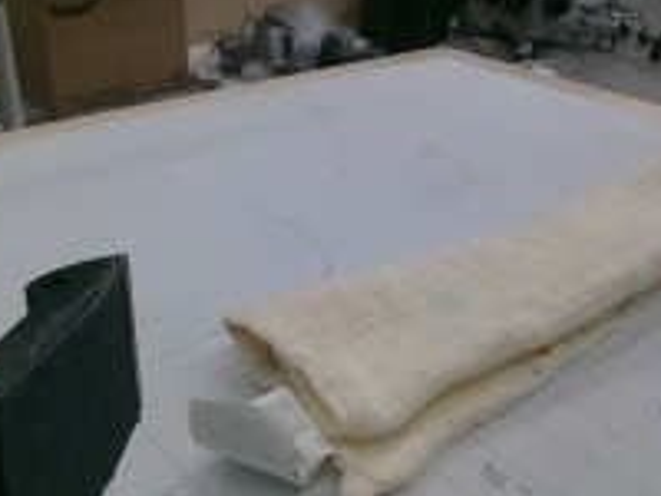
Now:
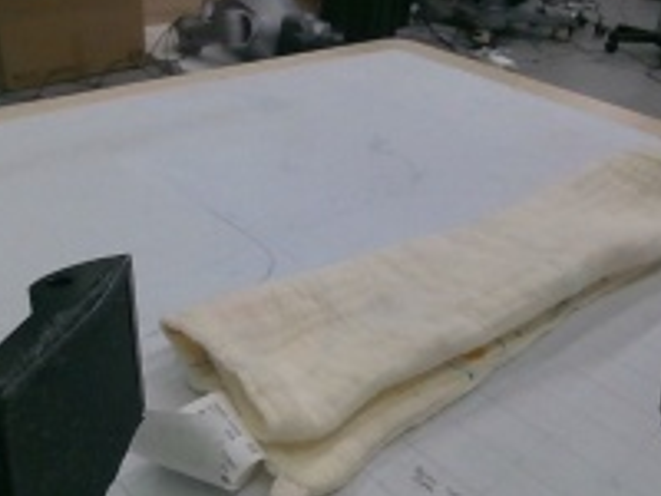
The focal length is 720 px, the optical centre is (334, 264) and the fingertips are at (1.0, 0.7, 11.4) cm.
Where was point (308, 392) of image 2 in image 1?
[374, 388]
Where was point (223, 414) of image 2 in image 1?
[290, 409]
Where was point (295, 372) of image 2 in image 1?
[360, 367]
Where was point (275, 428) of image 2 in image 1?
[343, 423]
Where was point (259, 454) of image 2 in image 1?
[327, 448]
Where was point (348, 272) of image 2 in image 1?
[408, 271]
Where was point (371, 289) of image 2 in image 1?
[432, 287]
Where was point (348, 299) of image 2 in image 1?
[409, 296]
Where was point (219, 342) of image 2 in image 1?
[284, 338]
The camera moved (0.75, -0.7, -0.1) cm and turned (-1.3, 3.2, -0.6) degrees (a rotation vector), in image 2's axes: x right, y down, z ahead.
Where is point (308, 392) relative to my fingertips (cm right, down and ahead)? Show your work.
Match in image 1: (374, 388)
Lens distortion: small
Without the rotation = (374, 388) rotated by (1.3, -3.2, 0.6) degrees = (332, 371)
Parallax in x = 332 - 308 = 24 px
Pixels from centre = 332 - 334 = -2 px
Depth = (focal length · move right - pixels from centre · move ahead) / parallax = (720 · 0.75 - (-2) · (-0.1)) / 24 = (540 - 0.2) / 24 = 539.8 / 24 = 22.5 cm
Right of the camera = (x - centre x) · depth / focal length = (308 - 334) · 22.5 / 720 = -0.8 cm
Down from the camera = (y - centre y) · depth / focal length = (392 - 264) · 22.5 / 720 = 4.0 cm
From the fingertips = (right, down, depth) - fingertips = (-0.8, 4.0, 22.5) - (1.0, 0.7, 11.4) = (-1.8, 3.3, 11.1) cm
Between the fingers? no
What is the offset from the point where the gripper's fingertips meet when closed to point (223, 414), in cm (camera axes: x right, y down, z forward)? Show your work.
Match in image 1: (290, 409)
Lens distortion: small
Without the rotation = (290, 409) rotated by (1.3, -3.2, 0.6) degrees = (248, 392)
Parallax in x = 248 - 223 = 25 px
Pixels from centre = 248 - 334 = -86 px
Depth = (focal length · move right - pixels from centre · move ahead) / parallax = (720 · 0.75 - (-86) · (-0.1)) / 25 = (540 - 8.6) / 25 = 531.4 / 25 = 21.3 cm
Right of the camera = (x - centre x) · depth / focal length = (223 - 334) · 21.3 / 720 = -3.3 cm
Down from the camera = (y - centre y) · depth / focal length = (414 - 264) · 21.3 / 720 = 4.4 cm
From the fingertips = (right, down, depth) - fingertips = (-3.3, 4.4, 21.3) - (1.0, 0.7, 11.4) = (-4.3, 3.7, 9.9) cm
Between the fingers? no
